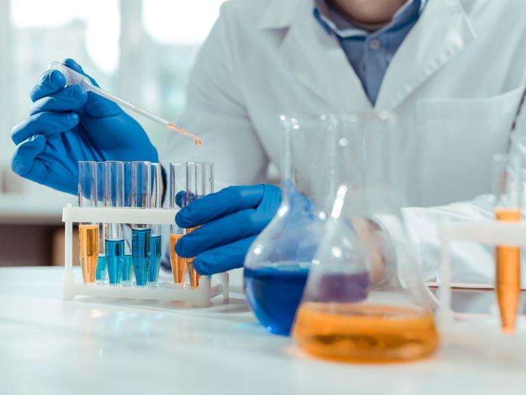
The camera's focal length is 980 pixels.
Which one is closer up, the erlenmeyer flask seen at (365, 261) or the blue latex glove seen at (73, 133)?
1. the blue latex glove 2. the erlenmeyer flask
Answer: 2.
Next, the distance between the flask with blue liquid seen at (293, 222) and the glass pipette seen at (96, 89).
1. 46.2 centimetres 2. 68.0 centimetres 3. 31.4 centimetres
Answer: 3.
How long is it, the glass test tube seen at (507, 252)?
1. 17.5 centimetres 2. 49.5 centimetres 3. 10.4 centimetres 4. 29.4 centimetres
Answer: 3.
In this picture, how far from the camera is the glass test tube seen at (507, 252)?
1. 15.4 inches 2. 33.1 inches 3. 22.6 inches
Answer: 3.
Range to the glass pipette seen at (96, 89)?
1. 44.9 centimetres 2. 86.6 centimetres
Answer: 2.
